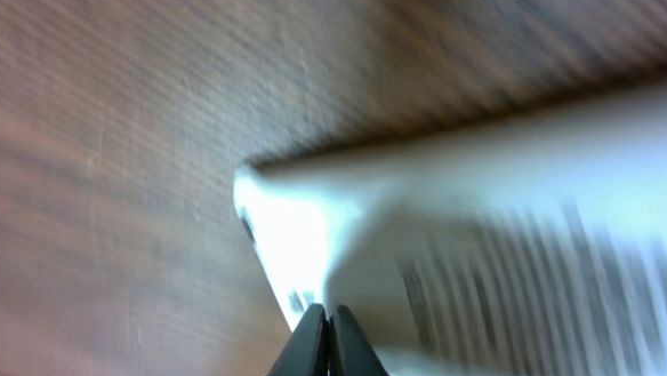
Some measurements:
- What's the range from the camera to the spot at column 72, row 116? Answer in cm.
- Roughly 10.0 centimeters
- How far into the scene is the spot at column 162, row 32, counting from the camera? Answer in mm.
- Roughly 83 millimeters
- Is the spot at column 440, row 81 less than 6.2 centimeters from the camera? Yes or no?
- No
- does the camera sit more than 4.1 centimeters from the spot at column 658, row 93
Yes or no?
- Yes
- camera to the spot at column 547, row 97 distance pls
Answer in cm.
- Roughly 7.7 centimeters
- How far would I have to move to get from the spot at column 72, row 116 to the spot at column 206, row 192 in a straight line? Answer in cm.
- Roughly 4.1 centimeters
